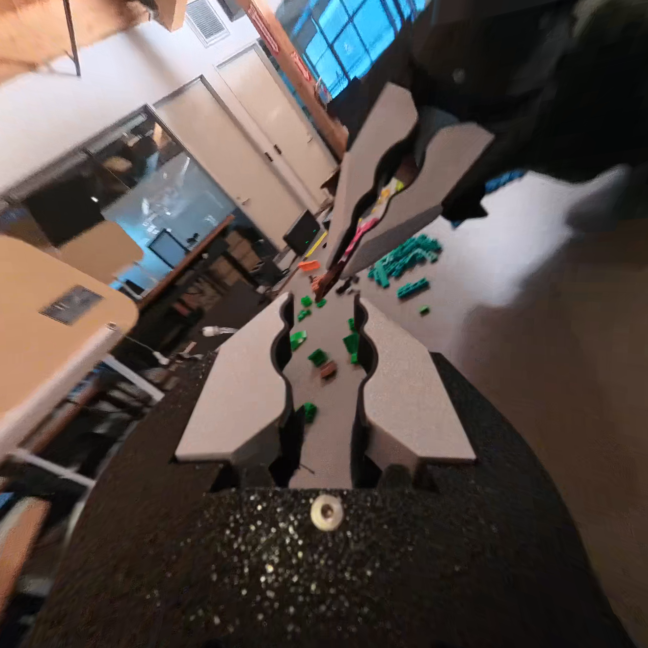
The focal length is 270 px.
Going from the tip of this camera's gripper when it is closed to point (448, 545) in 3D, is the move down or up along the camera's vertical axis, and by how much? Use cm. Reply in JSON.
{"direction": "down", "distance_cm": 5.3}

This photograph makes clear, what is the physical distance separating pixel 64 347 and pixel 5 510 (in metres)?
1.664

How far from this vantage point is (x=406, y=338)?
10.1cm

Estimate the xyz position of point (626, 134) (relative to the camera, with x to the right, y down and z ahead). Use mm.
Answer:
(181, -113, 162)

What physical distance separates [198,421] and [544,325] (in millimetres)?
189

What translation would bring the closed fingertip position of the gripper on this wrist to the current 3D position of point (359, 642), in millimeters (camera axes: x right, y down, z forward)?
(5, 58, -115)

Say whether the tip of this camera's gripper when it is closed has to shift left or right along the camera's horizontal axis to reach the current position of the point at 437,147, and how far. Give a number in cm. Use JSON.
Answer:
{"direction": "right", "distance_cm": 5.8}

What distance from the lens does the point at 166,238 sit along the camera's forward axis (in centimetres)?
228.1

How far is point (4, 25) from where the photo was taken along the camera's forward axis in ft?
8.477

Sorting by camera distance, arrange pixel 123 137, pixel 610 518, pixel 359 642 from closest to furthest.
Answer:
1. pixel 359 642
2. pixel 610 518
3. pixel 123 137

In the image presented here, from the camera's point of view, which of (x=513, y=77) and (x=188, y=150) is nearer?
(x=513, y=77)

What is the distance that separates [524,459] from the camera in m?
0.062

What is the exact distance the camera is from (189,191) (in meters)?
3.724

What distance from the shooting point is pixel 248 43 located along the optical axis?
410.0cm

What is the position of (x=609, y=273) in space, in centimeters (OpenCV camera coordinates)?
(16.6, -2.9, 15.8)

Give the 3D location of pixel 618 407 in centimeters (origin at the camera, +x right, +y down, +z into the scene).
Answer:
(12.7, 3.6, 11.7)

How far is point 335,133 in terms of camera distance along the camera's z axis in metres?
3.397

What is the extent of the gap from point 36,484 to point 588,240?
32.00 inches

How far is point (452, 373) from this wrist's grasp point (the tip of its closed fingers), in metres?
0.083

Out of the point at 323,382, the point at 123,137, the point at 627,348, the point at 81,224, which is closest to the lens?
the point at 627,348

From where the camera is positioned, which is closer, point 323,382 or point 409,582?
point 409,582

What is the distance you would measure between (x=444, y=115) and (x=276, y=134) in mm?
5258

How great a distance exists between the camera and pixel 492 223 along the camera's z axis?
0.857 ft

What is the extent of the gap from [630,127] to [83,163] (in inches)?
176.36

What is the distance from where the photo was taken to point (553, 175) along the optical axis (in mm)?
194

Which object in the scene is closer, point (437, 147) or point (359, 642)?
point (359, 642)

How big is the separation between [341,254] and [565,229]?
176 millimetres
